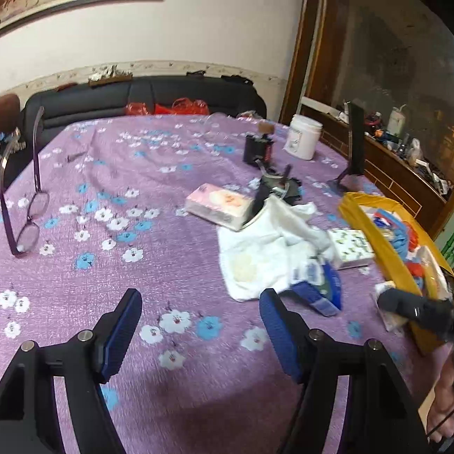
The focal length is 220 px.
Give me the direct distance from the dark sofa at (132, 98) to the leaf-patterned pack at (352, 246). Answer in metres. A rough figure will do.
~1.45 m
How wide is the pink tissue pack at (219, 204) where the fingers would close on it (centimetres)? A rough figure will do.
~7 cm
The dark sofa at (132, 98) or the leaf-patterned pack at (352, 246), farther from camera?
the dark sofa
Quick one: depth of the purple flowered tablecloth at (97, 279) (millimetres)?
~191 mm
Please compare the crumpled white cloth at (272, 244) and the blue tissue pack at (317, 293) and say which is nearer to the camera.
the blue tissue pack
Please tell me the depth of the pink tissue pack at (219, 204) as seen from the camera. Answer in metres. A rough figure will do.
~0.26 m
